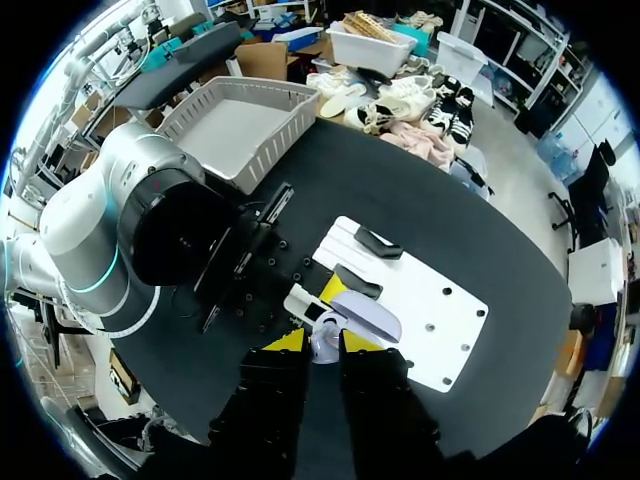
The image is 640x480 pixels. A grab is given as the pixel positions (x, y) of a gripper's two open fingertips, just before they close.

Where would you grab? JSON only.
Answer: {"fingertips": [[368, 260], [382, 236]]}

